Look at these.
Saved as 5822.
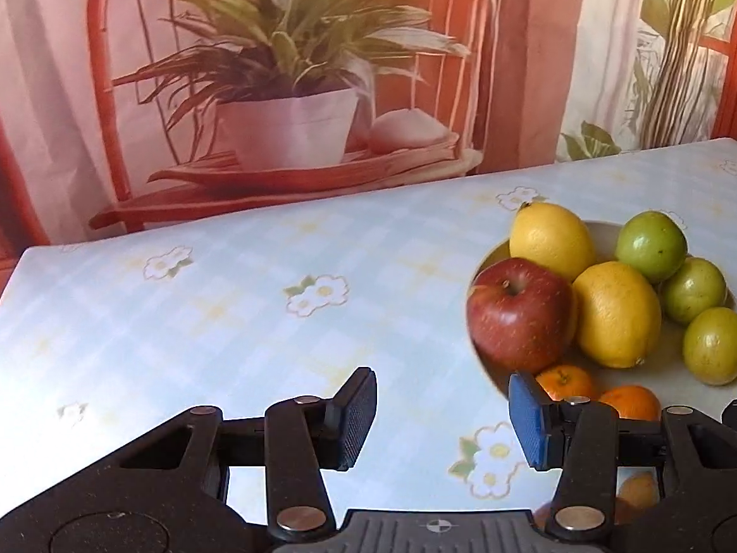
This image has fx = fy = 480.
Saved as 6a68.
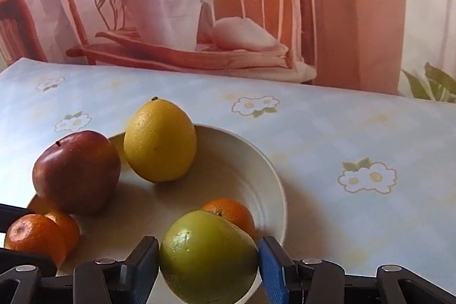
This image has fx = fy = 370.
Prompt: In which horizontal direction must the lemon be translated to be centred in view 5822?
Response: left

